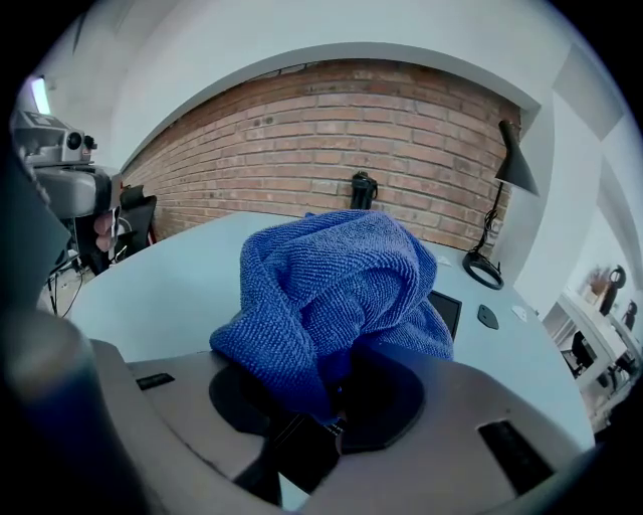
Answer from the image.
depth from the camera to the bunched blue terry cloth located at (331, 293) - 7.0cm
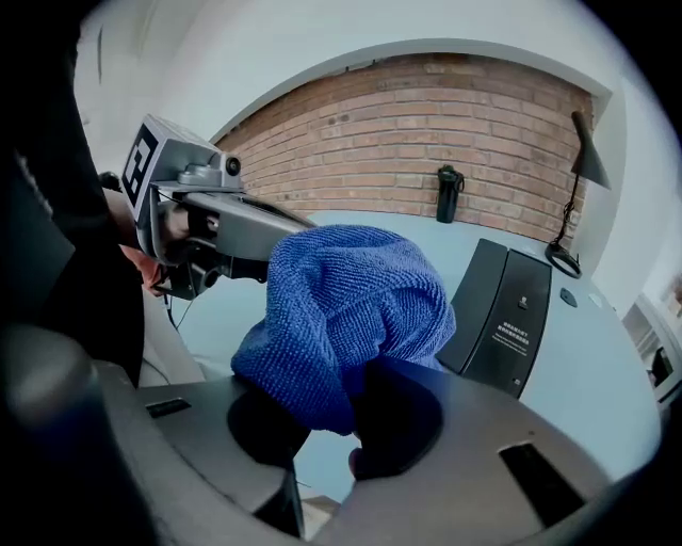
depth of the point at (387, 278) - 7.0cm
